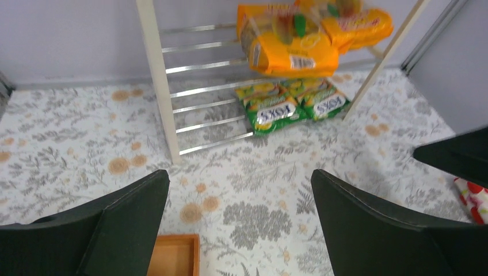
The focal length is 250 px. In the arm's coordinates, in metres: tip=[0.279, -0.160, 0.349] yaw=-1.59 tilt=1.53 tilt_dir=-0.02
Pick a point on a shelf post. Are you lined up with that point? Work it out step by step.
Shelf post: at (157, 86)
Going straight down, the gripper lands at: (217, 271)
Error right in the picture ≈ -0.106 m
Error up in the picture ≈ 0.192 m
Picture right, in the arm's axes = (cos(yaw), sin(yaw)) = (cos(-1.59), sin(-1.59)) = (-0.019, -1.000)
Picture up, in the arm's axes = (-sin(yaw), cos(yaw)) = (1.000, -0.019)
Move = error right × picture right + error up × picture up = -0.106 × (-0.019, -1.000) + 0.192 × (1.000, -0.019) = (0.194, 0.102) m
New position = tip + move = (0.279, -0.160) + (0.194, 0.102) = (0.473, -0.058) m
Distance to move = √(0.194² + 0.102²) = 0.219 m
Lined up (within 0.02 m)? 0.219 ≥ 0.02, so no
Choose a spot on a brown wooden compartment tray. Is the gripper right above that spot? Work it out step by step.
Brown wooden compartment tray: at (175, 255)
Going straight down, the gripper lands at: (217, 271)
Error right in the picture ≈ -0.072 m
Error up in the picture ≈ 0.023 m
Picture right, in the arm's axes = (cos(yaw), sin(yaw)) = (cos(-1.59), sin(-1.59)) = (-0.019, -1.000)
Picture up, in the arm's axes = (-sin(yaw), cos(yaw)) = (1.000, -0.019)
Move = error right × picture right + error up × picture up = -0.072 × (-0.019, -1.000) + 0.023 × (1.000, -0.019) = (0.024, 0.072) m
New position = tip + move = (0.279, -0.160) + (0.024, 0.072) = (0.303, -0.088) m
Distance to move = √(0.024² + 0.072²) = 0.076 m
Lined up (within 0.02 m)? 0.076 ≥ 0.02, so no
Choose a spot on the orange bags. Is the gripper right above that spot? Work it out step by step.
Orange bags: at (293, 43)
Going straight down, the gripper lands at: (217, 271)
Error right in the picture ≈ 0.090 m
Error up in the picture ≈ 0.290 m
Picture right, in the arm's axes = (cos(yaw), sin(yaw)) = (cos(-1.59), sin(-1.59)) = (-0.019, -1.000)
Picture up, in the arm's axes = (-sin(yaw), cos(yaw)) = (1.000, -0.019)
Move = error right × picture right + error up × picture up = 0.090 × (-0.019, -1.000) + 0.290 × (1.000, -0.019) = (0.288, -0.096) m
New position = tip + move = (0.279, -0.160) + (0.288, -0.096) = (0.567, -0.256) m
Distance to move = √(0.288² + (-0.096)²) = 0.304 m
Lined up (within 0.02 m)? 0.304 ≥ 0.02, so no
